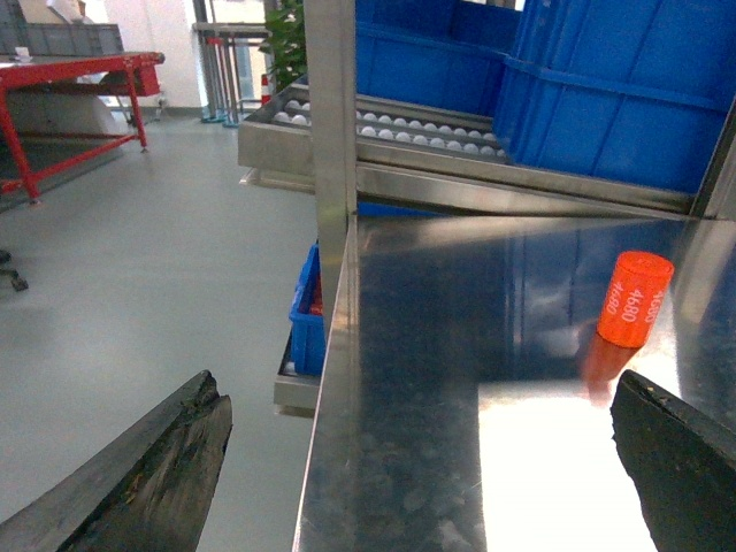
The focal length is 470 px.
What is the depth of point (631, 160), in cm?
79.7
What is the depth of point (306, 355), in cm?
106.2
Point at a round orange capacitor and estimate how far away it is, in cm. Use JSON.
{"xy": [642, 275], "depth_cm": 41.6}
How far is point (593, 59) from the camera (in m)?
0.72
